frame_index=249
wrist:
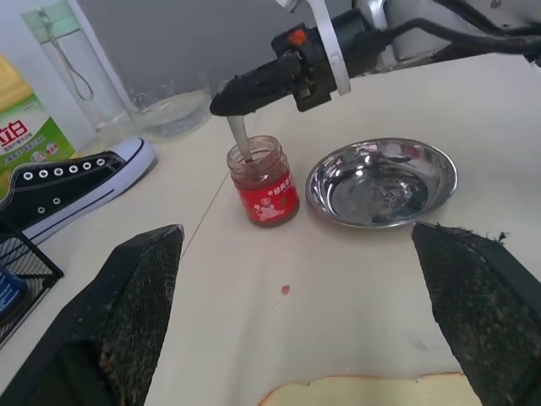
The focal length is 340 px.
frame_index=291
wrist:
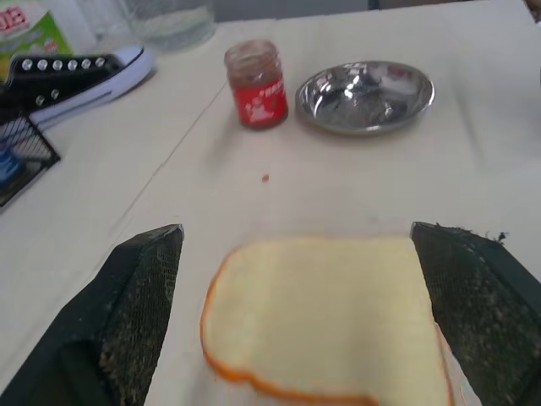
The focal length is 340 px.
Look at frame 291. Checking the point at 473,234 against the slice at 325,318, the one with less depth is the point at 473,234.
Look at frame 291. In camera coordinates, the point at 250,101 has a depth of 34.8 centimetres.
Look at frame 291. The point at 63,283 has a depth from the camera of 27.0 centimetres.
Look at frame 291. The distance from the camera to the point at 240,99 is 35.0 centimetres.
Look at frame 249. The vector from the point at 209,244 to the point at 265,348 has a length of 14.1 centimetres.
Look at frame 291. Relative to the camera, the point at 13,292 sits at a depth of 27.3 centimetres.
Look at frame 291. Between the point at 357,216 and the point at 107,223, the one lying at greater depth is the point at 107,223.
